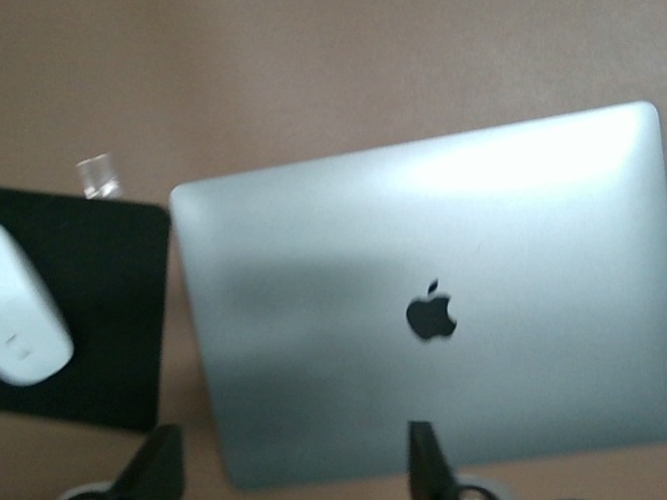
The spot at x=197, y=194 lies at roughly 33 cm from the camera.
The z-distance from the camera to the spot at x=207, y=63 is 33 cm.
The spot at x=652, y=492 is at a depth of 34 cm.
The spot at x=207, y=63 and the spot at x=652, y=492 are 40 cm apart.
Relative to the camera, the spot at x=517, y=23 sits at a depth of 31 cm.
